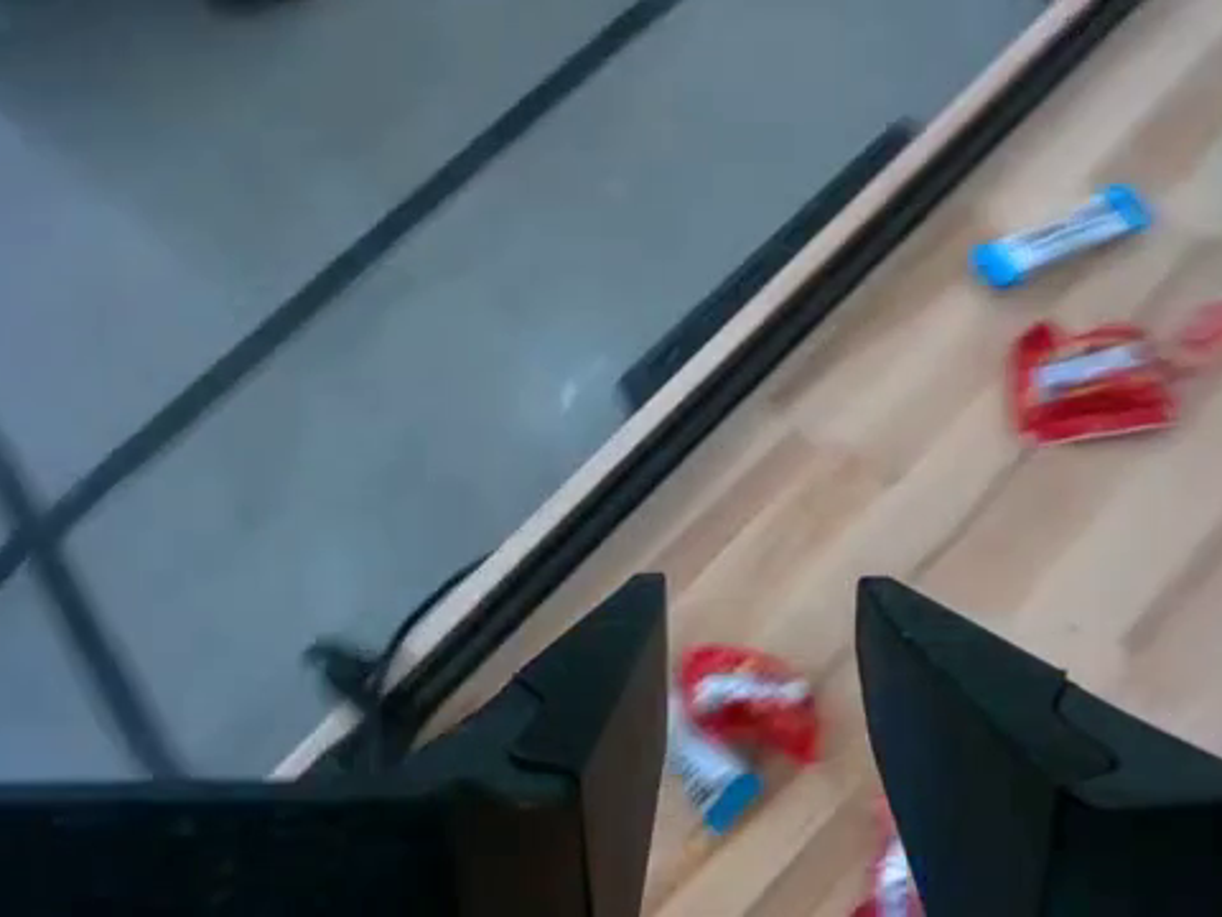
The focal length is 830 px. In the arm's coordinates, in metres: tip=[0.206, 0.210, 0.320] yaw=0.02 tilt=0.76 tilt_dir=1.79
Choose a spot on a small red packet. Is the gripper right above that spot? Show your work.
Small red packet: at (747, 696)
Spot straight below the gripper: (834, 755)
Offset right in the picture: about -0.039 m
Offset up in the picture: about 0.025 m
Picture right, in the arm's axes = (cos(yaw), sin(yaw)) = (cos(0.02), sin(0.02)) = (1.000, 0.020)
Picture up, in the arm's axes = (-sin(yaw), cos(yaw)) = (-0.020, 1.000)
Move = offset right * picture right + offset up * picture up = -0.039 * (1.000, 0.020) + 0.025 * (-0.020, 1.000) = (-0.040, 0.024) m
Target = tip + move = (0.206, 0.210) + (-0.040, 0.024) = (0.166, 0.234) m
Length of the move = sqrt((-0.040)^2 + 0.024^2) = 0.047 m
Lined up (within 0.02 m)? 0.047 >= 0.02, so no
